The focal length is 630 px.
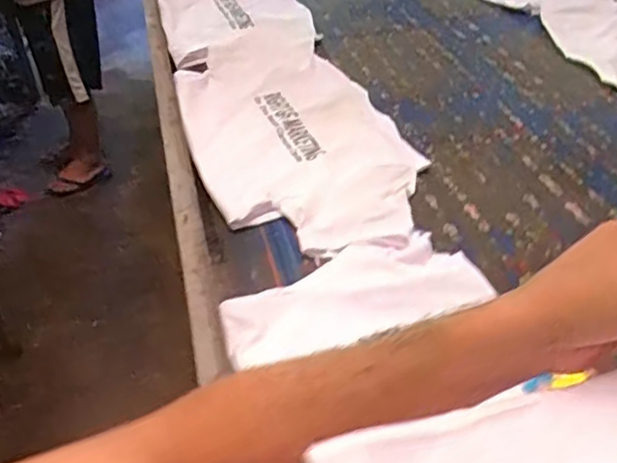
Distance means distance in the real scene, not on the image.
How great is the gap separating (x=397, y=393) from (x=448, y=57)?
112.0 centimetres

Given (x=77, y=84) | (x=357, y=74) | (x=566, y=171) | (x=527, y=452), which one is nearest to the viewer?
(x=527, y=452)

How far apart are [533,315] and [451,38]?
119.5 centimetres

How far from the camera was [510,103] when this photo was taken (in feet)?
3.939

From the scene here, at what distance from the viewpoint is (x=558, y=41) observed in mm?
1375

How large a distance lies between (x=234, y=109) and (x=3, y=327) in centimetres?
122.0

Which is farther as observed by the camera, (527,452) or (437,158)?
(437,158)

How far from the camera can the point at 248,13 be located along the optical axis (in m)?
1.545

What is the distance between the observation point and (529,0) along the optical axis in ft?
5.187

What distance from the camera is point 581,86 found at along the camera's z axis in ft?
4.059

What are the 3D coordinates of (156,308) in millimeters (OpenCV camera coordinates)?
(-519, 264, 2146)

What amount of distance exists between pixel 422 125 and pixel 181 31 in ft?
1.958

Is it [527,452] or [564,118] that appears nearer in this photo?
[527,452]

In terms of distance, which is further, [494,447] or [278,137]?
[278,137]

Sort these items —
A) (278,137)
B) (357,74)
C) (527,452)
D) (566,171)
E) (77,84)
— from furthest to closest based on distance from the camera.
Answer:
(77,84) > (357,74) > (278,137) > (566,171) > (527,452)

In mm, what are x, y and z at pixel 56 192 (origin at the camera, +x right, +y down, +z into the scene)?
(-973, -151, 2414)

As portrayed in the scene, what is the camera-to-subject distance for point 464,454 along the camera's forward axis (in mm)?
340

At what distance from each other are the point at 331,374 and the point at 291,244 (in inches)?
20.81

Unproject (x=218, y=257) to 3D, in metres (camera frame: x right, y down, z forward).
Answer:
(-0.134, 0.039, 0.938)

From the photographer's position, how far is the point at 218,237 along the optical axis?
96.2 cm

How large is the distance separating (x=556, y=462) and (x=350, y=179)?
27.57 inches

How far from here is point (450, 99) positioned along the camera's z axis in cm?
123.0

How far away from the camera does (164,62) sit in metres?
1.417
